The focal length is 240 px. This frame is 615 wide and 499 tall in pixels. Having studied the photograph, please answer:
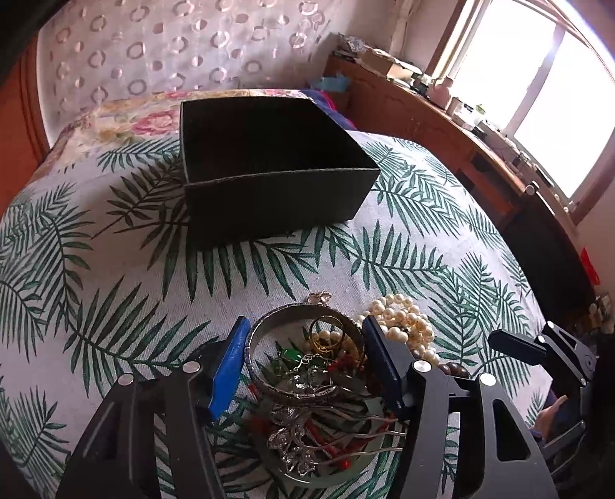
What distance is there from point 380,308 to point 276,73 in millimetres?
2076

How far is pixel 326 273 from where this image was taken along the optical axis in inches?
6.35

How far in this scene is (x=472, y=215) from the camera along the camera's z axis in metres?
0.28

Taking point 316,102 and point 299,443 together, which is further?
point 316,102

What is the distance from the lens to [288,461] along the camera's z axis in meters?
0.08

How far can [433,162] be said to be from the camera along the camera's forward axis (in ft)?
1.11

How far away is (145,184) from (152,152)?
54mm

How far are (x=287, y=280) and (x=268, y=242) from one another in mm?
31

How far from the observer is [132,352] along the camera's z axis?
0.10 meters

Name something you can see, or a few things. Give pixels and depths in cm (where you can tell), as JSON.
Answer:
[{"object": "pale green bangle", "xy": [327, 477]}, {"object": "wooden counter", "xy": [461, 127], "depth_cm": 96.5}, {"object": "open black box", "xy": [268, 169]}, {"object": "silver bangle", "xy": [265, 338]}, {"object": "pearl strand", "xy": [399, 318]}, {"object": "silver hair comb", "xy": [327, 426], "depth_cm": 10.6}]

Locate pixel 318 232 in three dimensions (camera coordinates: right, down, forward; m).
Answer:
(0.009, -0.022, 0.179)

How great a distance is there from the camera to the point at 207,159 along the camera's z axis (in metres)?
0.19

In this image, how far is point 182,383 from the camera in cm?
6.3

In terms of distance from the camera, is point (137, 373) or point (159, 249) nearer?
point (137, 373)

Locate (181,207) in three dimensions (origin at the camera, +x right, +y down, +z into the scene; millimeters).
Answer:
(-96, -41, 159)

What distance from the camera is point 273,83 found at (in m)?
1.54

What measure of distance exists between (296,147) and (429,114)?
130.6 cm

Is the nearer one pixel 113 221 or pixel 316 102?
pixel 113 221
